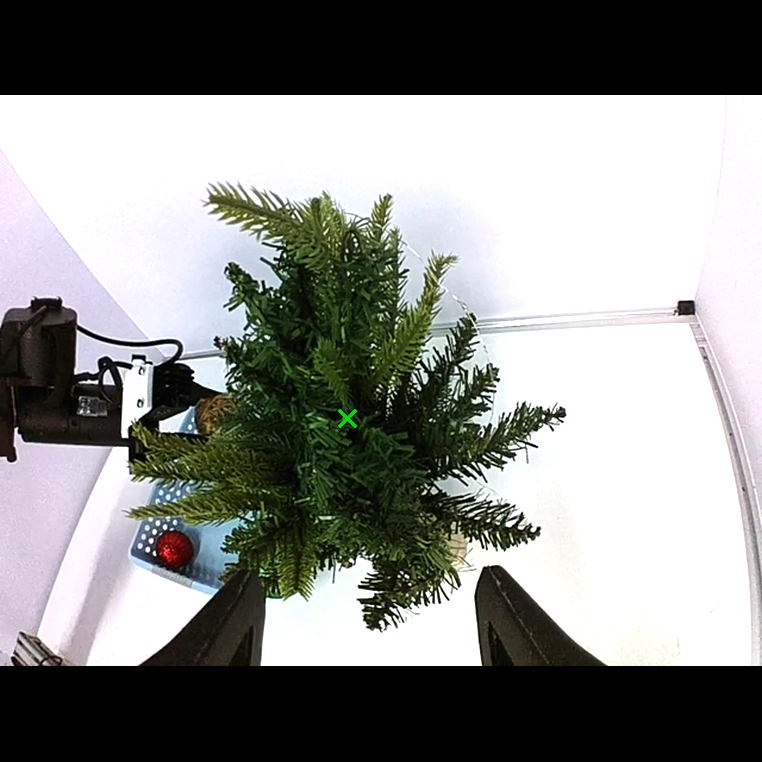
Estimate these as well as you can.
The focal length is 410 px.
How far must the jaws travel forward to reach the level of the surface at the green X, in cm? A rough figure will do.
around 12 centimeters
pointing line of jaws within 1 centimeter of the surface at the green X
no
